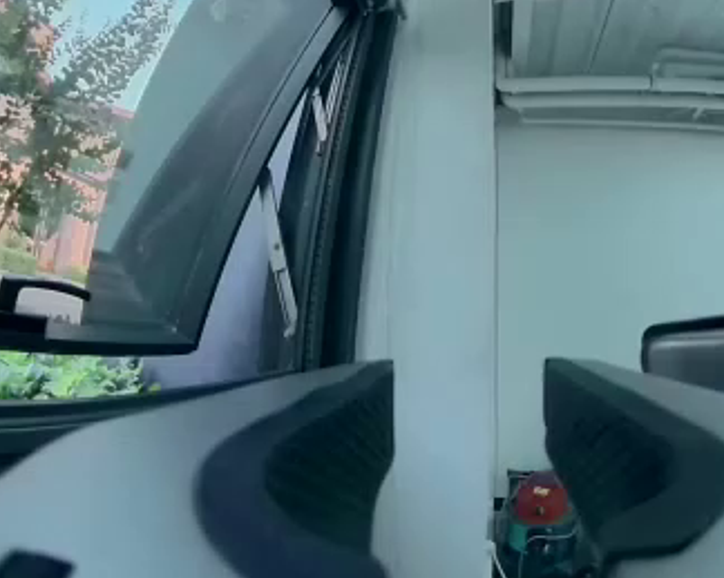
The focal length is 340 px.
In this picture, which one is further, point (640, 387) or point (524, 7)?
point (524, 7)

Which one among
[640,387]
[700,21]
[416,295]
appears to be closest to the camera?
[640,387]

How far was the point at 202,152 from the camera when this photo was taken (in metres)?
0.528

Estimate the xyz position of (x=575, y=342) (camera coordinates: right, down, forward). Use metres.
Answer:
(1.244, 0.387, 1.796)

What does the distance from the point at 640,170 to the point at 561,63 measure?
36.80 inches

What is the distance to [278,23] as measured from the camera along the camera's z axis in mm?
528

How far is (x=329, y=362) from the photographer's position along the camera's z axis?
575 millimetres

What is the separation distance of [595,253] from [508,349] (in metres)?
0.823

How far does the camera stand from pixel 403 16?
0.623 meters

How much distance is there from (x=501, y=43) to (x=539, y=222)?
1.159 meters

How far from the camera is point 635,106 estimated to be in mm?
1353

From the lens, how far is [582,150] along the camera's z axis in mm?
1789

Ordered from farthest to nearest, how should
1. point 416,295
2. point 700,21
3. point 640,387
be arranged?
point 700,21 → point 416,295 → point 640,387

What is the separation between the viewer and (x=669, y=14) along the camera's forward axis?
3.009 ft

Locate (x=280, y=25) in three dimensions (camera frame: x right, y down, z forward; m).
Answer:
(-0.189, -0.481, 0.534)

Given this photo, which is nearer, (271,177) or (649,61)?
(271,177)

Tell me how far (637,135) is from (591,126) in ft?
1.179

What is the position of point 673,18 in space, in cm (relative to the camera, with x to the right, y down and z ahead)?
(168.3, -146.8, 93.0)

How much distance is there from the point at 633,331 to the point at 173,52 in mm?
2354

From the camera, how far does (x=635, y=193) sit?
5.383ft

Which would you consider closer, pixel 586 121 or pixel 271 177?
pixel 271 177

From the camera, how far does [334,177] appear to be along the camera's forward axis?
1.830ft

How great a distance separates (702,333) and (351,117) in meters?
0.610
